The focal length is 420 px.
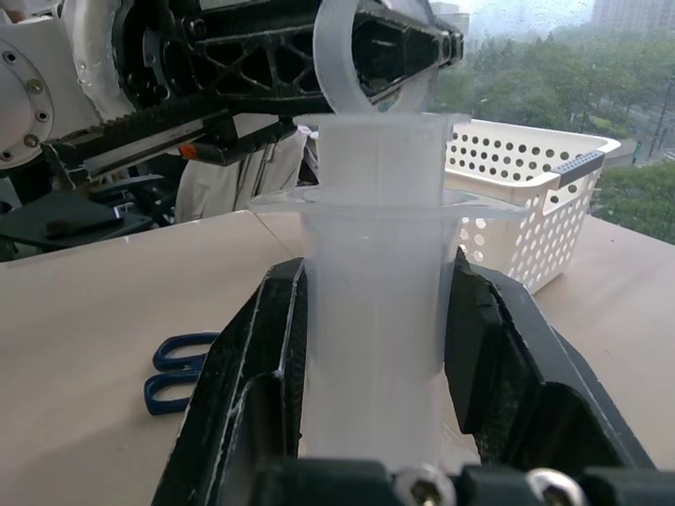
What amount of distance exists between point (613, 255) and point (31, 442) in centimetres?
51.5

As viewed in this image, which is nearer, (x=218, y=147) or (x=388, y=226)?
(x=388, y=226)

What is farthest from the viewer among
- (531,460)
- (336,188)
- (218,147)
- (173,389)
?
(173,389)

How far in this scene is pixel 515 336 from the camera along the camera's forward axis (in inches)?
2.53

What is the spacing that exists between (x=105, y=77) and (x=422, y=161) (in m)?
0.109

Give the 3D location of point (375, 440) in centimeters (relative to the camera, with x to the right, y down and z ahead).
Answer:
(1.0, 4.3, 9.4)

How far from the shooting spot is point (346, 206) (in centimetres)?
8.4

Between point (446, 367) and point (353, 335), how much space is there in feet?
0.067

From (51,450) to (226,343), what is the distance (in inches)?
11.54

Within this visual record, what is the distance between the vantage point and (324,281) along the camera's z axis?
0.088 meters

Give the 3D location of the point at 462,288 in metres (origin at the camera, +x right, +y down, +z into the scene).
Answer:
(0.025, 0.007, 0.081)

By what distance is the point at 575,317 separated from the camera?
0.335 metres

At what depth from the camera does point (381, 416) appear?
93 millimetres

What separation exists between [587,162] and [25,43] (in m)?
0.371

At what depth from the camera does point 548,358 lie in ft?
0.197

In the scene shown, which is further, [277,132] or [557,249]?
[557,249]

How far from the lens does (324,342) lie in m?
0.091

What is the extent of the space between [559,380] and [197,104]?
0.356 feet

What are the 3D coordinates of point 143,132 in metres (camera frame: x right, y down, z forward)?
(-0.051, -0.032, 0.112)

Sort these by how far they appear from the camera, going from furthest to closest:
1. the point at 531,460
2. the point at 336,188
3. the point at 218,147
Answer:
the point at 218,147, the point at 336,188, the point at 531,460

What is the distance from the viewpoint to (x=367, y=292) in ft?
0.279

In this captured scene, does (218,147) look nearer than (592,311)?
Yes

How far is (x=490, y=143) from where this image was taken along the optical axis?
44.3cm
